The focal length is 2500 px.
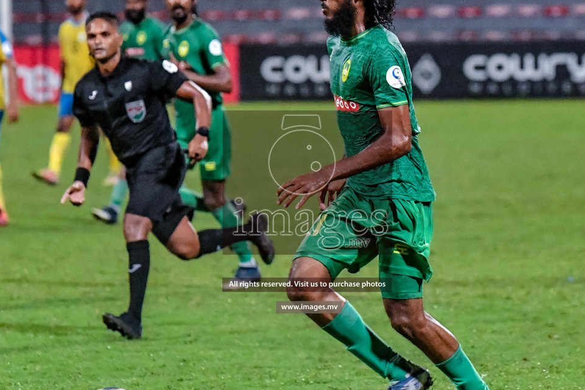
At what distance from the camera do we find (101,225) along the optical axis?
83.5 feet

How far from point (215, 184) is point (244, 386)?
678cm

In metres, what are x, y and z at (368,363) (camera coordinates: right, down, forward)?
(0.32, 0.72, 10.69)

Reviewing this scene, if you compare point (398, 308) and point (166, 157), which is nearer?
point (398, 308)

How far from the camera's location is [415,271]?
32.7 feet

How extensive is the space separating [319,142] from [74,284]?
7.00 metres

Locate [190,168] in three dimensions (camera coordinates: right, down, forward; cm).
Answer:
(-63, -16, 1548)

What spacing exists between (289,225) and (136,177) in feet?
20.1

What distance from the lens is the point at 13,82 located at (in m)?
24.6

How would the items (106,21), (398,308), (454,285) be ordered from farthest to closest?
(454,285) → (106,21) → (398,308)

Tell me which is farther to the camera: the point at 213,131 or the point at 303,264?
the point at 213,131

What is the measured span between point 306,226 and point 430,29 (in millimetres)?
40099

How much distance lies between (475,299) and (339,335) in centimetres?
700

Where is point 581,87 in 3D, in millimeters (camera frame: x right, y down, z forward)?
(6272, -2328, 54356)

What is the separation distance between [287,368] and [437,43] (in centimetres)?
4052

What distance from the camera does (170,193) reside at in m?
15.7

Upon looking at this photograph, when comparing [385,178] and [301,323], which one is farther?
[301,323]

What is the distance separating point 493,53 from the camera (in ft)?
177

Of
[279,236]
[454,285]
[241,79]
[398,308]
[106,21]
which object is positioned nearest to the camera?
[398,308]

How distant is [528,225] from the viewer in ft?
79.5

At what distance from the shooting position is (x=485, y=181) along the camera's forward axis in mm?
31004

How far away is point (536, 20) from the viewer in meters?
60.0

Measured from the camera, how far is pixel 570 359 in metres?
13.7
